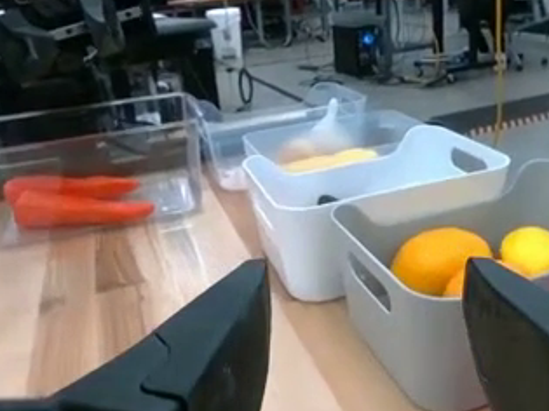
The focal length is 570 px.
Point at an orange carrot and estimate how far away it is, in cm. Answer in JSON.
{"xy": [40, 209], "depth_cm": 56.2}
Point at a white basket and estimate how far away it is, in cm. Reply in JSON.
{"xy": [436, 157], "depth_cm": 53.8}
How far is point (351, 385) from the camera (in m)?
0.33
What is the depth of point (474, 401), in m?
0.30
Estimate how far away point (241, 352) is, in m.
0.08
